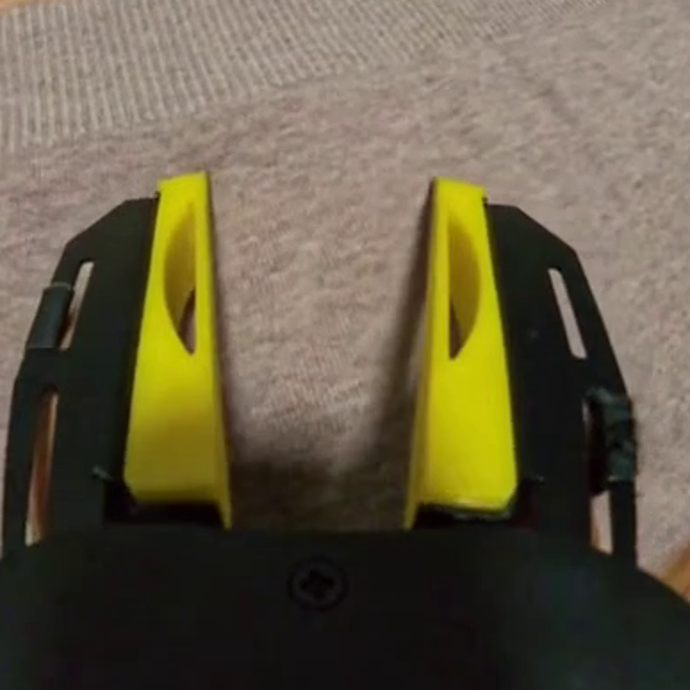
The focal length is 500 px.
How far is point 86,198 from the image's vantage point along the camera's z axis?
6.34 inches

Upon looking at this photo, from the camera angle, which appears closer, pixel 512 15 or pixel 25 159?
pixel 25 159

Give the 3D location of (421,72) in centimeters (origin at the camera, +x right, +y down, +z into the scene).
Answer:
(3.5, -11.6, 19.4)

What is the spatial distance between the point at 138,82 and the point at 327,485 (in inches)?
6.66

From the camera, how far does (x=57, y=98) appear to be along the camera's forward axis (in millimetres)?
167

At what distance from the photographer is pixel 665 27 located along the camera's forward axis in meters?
0.23

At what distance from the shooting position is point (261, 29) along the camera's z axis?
7.43 inches

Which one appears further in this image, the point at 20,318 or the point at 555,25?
the point at 555,25

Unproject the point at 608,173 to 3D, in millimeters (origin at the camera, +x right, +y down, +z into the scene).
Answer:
(119, -69, 197)

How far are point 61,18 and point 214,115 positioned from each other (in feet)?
0.33

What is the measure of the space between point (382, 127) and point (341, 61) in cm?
3.8

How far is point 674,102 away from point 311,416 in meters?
0.24

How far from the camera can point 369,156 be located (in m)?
0.18

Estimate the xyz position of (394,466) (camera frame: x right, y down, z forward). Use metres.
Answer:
(0.016, 0.039, 0.163)

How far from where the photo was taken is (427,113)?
19.0cm

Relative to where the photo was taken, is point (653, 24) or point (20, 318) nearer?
point (20, 318)

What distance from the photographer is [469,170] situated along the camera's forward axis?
186 millimetres

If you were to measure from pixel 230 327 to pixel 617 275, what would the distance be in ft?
0.49

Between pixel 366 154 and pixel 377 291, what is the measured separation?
0.06 m

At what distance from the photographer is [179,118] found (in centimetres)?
17.3

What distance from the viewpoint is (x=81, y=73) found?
0.17 m
